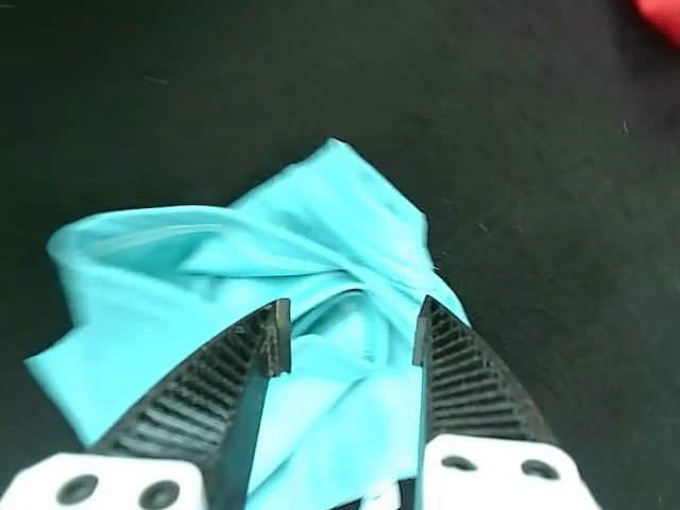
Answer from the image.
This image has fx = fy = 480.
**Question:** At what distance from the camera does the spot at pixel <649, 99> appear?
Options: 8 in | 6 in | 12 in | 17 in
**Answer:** 8 in

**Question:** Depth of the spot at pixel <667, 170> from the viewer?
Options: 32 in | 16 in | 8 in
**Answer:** 8 in

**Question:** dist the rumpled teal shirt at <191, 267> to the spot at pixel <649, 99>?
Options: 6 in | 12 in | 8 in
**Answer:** 8 in

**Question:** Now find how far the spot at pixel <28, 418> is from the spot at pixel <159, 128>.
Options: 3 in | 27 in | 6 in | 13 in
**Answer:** 6 in

